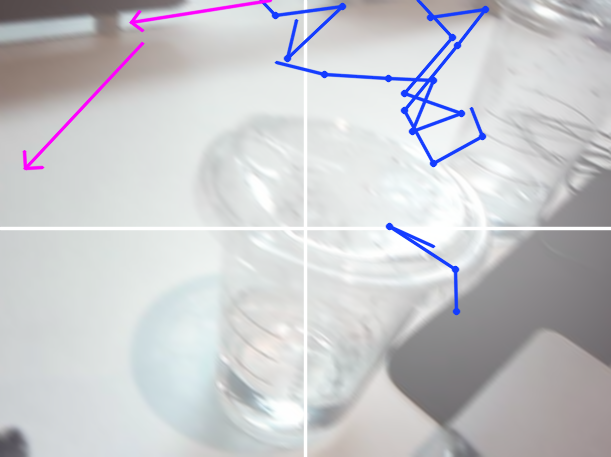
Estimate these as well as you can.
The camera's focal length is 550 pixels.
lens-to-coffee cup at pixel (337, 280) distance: 15.1 cm
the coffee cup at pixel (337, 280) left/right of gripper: right
